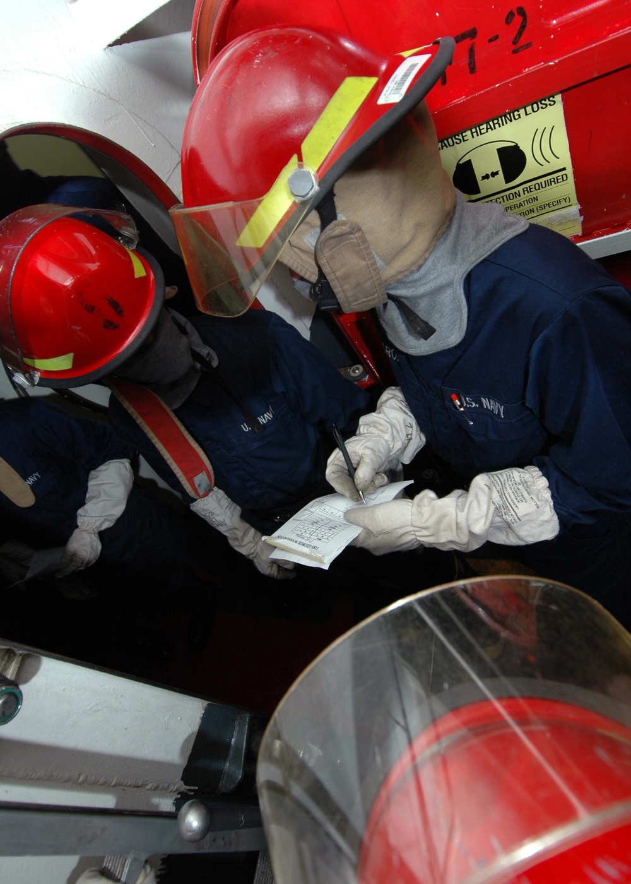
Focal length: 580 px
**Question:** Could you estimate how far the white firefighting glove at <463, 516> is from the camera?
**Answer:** About 75.5 cm.

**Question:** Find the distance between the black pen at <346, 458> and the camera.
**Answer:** About 82.7 cm.

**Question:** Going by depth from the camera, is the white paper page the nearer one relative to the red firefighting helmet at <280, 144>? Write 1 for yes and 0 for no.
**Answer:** 0

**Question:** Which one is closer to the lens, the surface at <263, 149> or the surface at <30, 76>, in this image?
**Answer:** The surface at <263, 149>.

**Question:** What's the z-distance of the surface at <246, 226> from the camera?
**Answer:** About 65.5 cm.

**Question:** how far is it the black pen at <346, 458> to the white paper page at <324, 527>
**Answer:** About 10.7 cm.

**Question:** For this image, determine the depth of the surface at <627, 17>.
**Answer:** About 70.2 cm.

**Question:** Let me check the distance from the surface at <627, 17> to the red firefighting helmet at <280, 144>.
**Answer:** About 46.5 cm.

